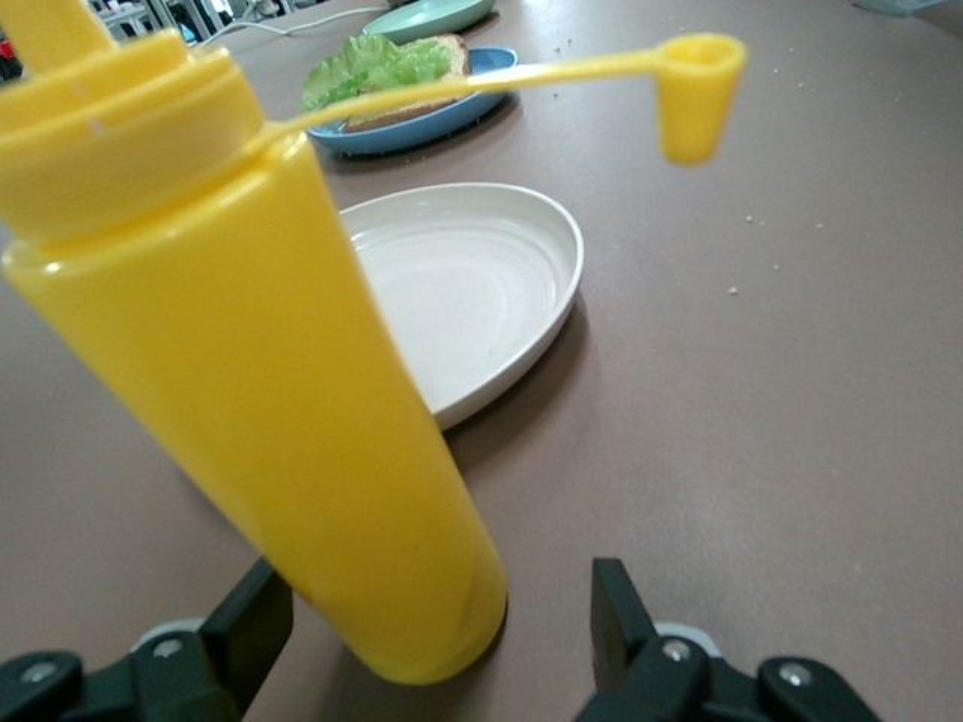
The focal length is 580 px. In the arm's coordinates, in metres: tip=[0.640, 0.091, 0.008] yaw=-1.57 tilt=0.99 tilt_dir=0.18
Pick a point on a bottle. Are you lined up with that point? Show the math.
Bottle: pixel (288, 376)
Going straight down, the gripper lands at: (446, 575)
Gap right in the picture ≈ 0.006 m, ignoring height (the point only appears left of the landing spot because of the viewpoint)
Gap up in the picture ≈ -0.019 m, ignoring height (the point only appears above the landing spot because of the viewpoint)
Picture right, in the arm's axes = (cos(yaw), sin(yaw)) = (cos(-1.57), sin(-1.57)) = (0.001, -1.000)
Picture up, in the arm's axes = (-sin(yaw), cos(yaw)) = (1.000, 0.001)
Move = gap right × picture right + gap up × picture up = 0.006 × (0.001, -1.000) + (-0.019) × (1.000, 0.001) = (-0.019, -0.006) m
Goal = tip + move = (0.640, 0.091) + (-0.019, -0.006) = (0.621, 0.085) m
Distance to move = √((-0.019)² + (-0.006)²) = 0.01992 m
Lined up (within 0.02 m)? 0.01992 < 0.02, so yes
